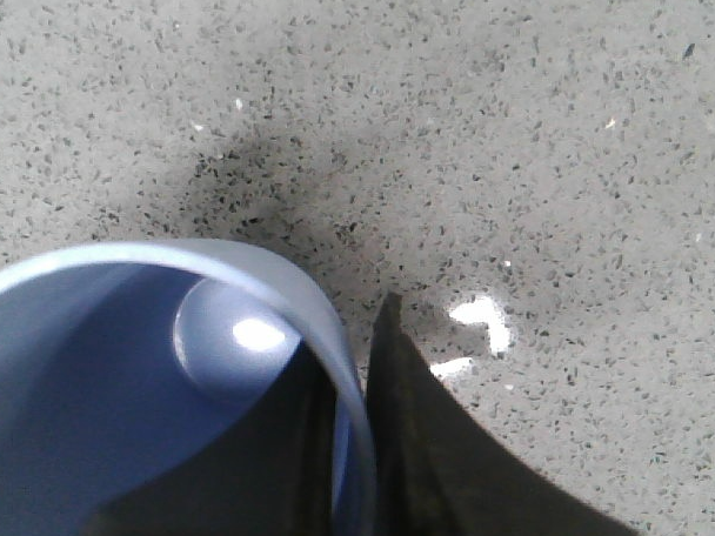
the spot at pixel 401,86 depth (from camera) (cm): 19.3
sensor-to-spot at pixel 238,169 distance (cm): 19.4
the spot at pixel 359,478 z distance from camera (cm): 9.4
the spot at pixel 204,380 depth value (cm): 19.5
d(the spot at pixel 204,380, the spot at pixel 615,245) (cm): 14.5
